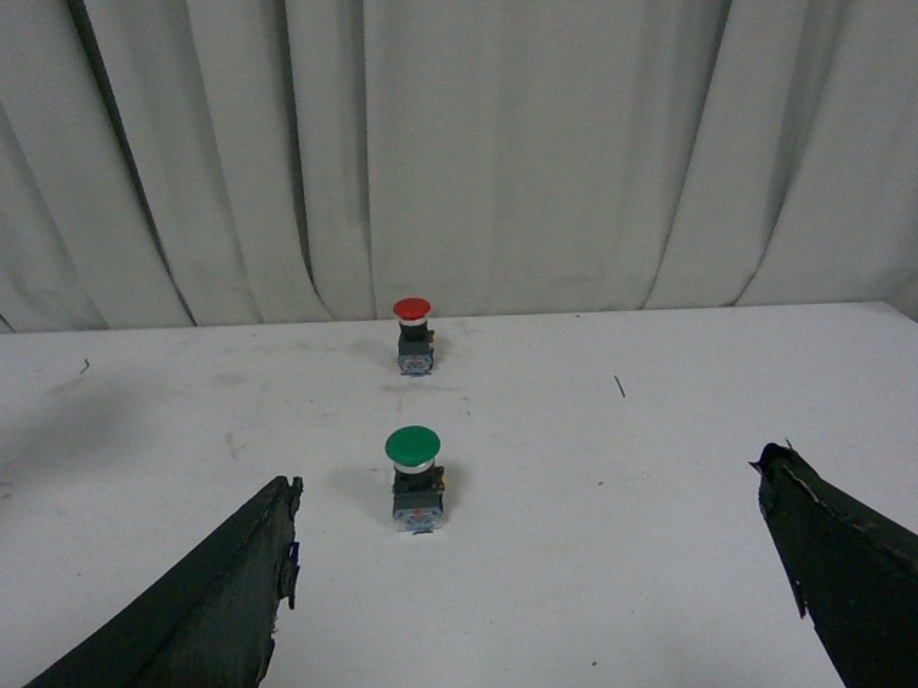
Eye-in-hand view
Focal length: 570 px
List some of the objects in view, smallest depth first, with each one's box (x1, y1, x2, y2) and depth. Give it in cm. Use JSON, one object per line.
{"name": "green push button", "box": [386, 426, 440, 472], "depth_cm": 39.7}
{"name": "red push button", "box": [393, 297, 432, 321], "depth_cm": 58.1}

